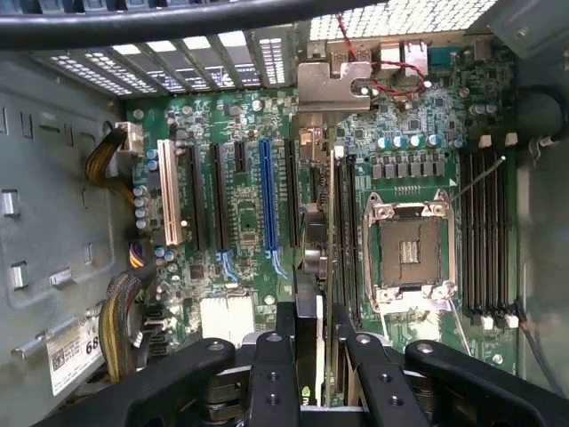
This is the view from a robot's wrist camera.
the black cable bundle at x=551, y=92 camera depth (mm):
240
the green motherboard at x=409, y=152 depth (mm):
288
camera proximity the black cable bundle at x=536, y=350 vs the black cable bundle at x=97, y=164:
black cable bundle at x=97, y=164
